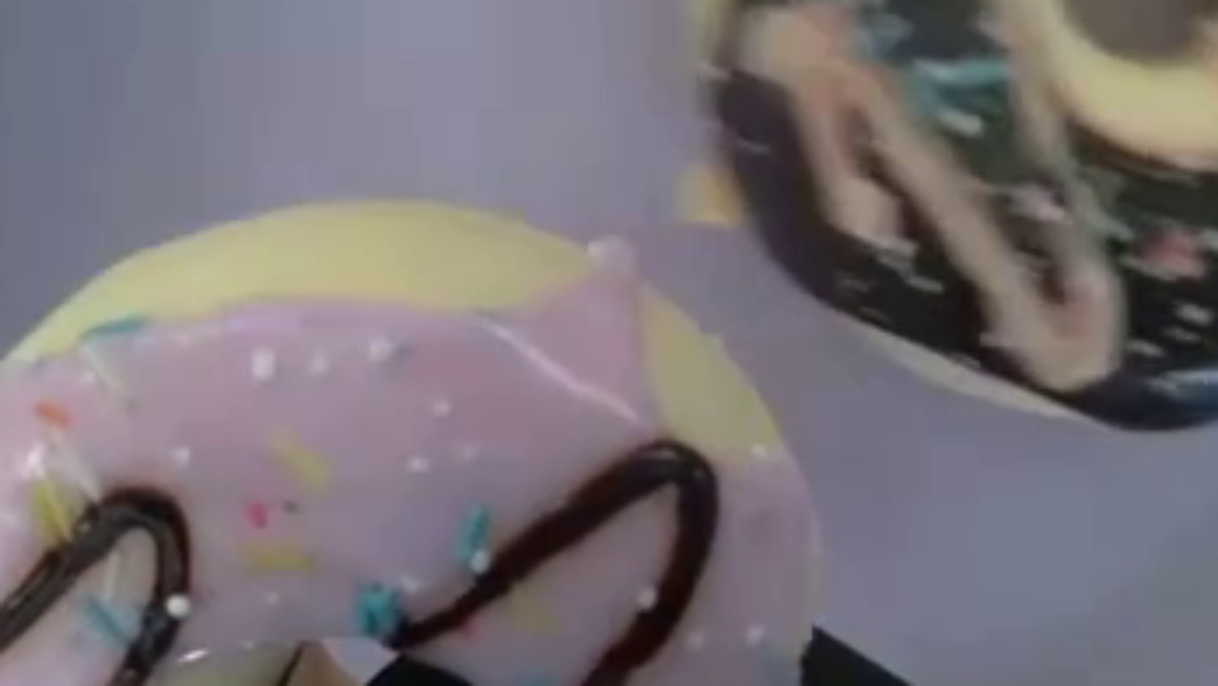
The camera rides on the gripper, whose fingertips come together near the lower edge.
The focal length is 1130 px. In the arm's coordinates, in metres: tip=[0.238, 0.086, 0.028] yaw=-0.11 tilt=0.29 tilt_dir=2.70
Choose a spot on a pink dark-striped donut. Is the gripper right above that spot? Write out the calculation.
Pink dark-striped donut: at (362, 579)
Going straight down, the gripper lands at: (647, 653)
Error right in the picture ~ -0.015 m
Error up in the picture ~ 0.017 m
Picture right, in the arm's axes = (cos(yaw), sin(yaw)) = (cos(-0.11), sin(-0.11)) = (0.994, -0.110)
Picture up, in the arm's axes = (-sin(yaw), cos(yaw)) = (0.110, 0.994)
Move = error right * picture right + error up * picture up = -0.015 * (0.994, -0.110) + 0.017 * (0.110, 0.994) = (-0.013, 0.019) m
Target = tip + move = (0.238, 0.086) + (-0.013, 0.019) = (0.225, 0.105) m
Length of the move = sqrt((-0.013)**2 + 0.019**2) = 0.023 m
Lined up (within 0.02 m)? 0.023 >= 0.02, so no
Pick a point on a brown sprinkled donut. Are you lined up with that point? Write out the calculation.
Brown sprinkled donut: at (1163, 75)
Going straight down, the gripper lands at: (647, 653)
Error right in the picture ~ 0.039 m
Error up in the picture ~ 0.053 m
Picture right, in the arm's axes = (cos(yaw), sin(yaw)) = (cos(-0.11), sin(-0.11)) = (0.994, -0.110)
Picture up, in the arm's axes = (-sin(yaw), cos(yaw)) = (0.110, 0.994)
Move = error right * picture right + error up * picture up = 0.039 * (0.994, -0.110) + 0.053 * (0.110, 0.994) = (0.045, 0.048) m
Target = tip + move = (0.238, 0.086) + (0.045, 0.048) = (0.283, 0.134) m
Length of the move = sqrt(0.045**2 + 0.048**2) = 0.066 m
Lined up (within 0.02 m)? 0.066 >= 0.02, so no
